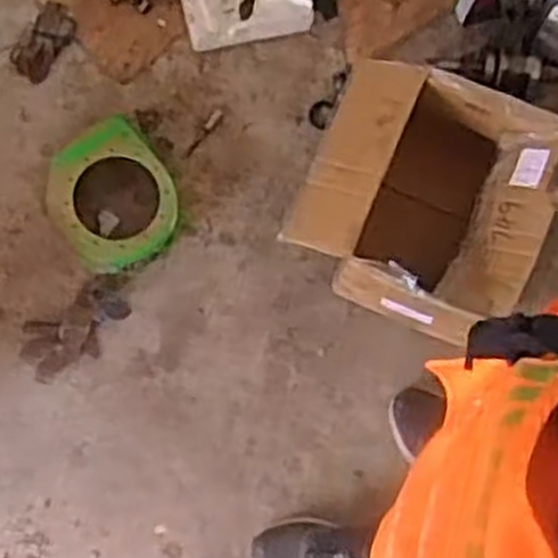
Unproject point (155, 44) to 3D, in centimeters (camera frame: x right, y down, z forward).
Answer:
(-23.7, -44.7, 168.5)

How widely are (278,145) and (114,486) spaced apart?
676 mm

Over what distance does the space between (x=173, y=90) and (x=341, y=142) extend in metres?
0.39

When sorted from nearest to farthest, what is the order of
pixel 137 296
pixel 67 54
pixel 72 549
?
pixel 72 549, pixel 137 296, pixel 67 54

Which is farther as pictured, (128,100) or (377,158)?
(128,100)

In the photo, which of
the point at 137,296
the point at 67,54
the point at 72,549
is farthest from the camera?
the point at 67,54

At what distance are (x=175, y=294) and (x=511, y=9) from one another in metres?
0.79

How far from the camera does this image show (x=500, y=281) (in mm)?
1378

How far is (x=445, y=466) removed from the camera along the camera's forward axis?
679 mm

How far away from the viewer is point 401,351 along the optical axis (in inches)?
59.54

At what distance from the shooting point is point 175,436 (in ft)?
4.67

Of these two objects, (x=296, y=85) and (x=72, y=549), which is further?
(x=296, y=85)

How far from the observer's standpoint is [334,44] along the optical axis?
1712 millimetres

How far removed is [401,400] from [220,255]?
39.9cm

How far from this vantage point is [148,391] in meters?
1.44

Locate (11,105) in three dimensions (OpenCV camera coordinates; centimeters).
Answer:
(-49.4, -32.1, 161.2)

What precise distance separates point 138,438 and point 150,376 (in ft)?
0.34

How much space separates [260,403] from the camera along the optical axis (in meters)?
1.45

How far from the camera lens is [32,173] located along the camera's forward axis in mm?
1569

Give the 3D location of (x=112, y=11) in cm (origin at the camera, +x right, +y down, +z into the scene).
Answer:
(-32.1, -51.3, 169.1)

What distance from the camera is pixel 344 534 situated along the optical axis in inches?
51.52

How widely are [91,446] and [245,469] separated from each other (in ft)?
0.82
